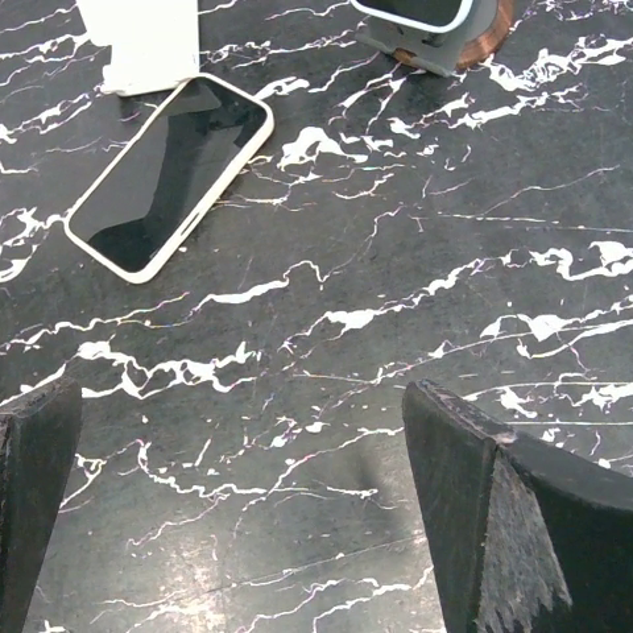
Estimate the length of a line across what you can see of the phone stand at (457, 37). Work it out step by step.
Actual span ≈ 8.7 cm
Endpoints: (381, 50), (508, 29)
Span in pixels = sqrt((508 - 381)^2 + (50 - 29)^2) = 129 px
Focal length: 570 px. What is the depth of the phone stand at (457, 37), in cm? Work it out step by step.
Depth = focal length * actual span / span in pixels = 570 * 8.7 / 129 = 38.4 cm
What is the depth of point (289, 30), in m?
0.42
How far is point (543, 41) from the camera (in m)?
0.38
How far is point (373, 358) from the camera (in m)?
0.34
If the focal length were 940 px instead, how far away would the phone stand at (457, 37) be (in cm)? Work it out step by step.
Depth = focal length * actual span / span in pixels = 940 * 8.7 / 129 = 63.4 cm
